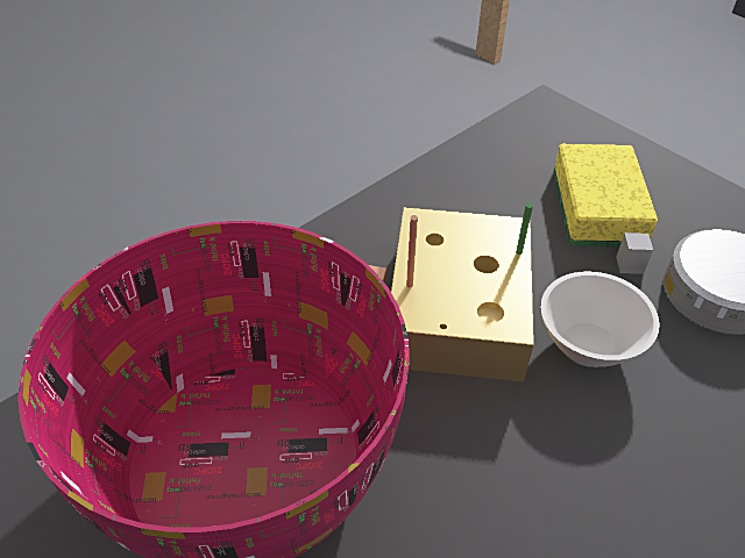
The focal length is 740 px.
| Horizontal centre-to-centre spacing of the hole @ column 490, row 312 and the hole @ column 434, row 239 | 8.0 cm |
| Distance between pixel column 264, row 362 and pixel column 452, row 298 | 13.9 cm |
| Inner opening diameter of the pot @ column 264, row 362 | 19.7 cm |
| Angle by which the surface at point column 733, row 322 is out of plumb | 0° |
